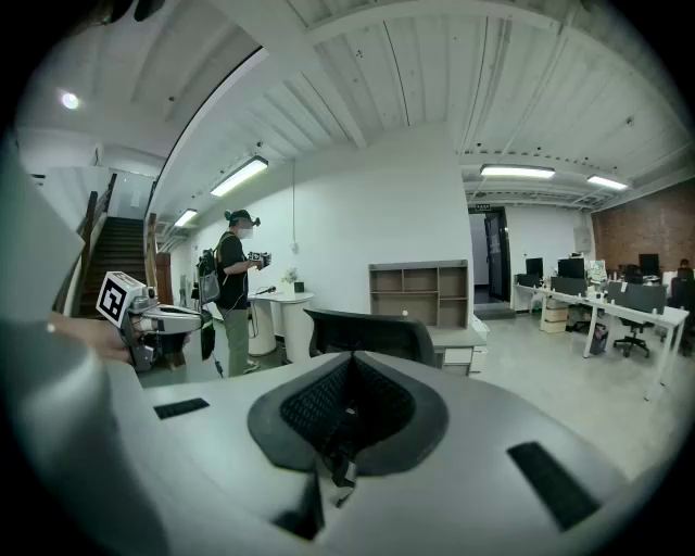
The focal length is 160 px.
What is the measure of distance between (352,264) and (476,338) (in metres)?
1.393

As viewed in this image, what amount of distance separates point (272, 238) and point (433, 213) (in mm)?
2181

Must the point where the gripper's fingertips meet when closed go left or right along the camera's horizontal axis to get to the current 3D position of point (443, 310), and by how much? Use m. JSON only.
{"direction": "right", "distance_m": 0.918}

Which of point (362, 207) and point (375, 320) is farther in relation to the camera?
point (362, 207)

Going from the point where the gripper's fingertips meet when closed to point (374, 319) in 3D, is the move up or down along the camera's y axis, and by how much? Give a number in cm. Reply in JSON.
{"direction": "down", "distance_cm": 3.8}

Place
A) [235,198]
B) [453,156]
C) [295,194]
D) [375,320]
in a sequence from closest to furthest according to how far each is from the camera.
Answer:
[375,320] < [453,156] < [295,194] < [235,198]

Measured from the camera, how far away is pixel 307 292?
205.5 cm

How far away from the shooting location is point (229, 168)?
2.040 meters

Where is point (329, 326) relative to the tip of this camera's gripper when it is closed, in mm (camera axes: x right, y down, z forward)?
(-43, 80, 296)

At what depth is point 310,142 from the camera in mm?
1811

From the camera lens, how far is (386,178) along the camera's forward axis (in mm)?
1658

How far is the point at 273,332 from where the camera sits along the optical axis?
2.061m

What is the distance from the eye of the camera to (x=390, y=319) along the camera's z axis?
1.035 ft

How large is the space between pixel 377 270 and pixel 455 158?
4.957ft

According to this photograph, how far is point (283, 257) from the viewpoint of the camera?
2222mm

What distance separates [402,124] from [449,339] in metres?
2.376

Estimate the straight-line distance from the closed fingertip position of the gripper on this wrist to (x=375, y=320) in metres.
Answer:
0.221

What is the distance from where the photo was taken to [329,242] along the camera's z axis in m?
1.937

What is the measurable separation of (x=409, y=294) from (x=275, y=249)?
6.340 ft

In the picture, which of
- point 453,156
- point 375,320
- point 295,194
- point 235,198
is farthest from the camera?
point 235,198

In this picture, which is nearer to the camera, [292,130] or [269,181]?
[292,130]

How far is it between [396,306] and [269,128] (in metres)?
2.548

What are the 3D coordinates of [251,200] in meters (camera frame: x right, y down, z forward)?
(-1.759, -1.321, 2.545)

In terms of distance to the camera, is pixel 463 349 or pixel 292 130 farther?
pixel 292 130

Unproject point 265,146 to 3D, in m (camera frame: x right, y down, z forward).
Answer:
(-1.152, -1.757, 1.769)

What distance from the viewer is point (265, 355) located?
1888 mm

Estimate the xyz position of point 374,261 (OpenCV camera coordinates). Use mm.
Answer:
(263, -137, 1738)
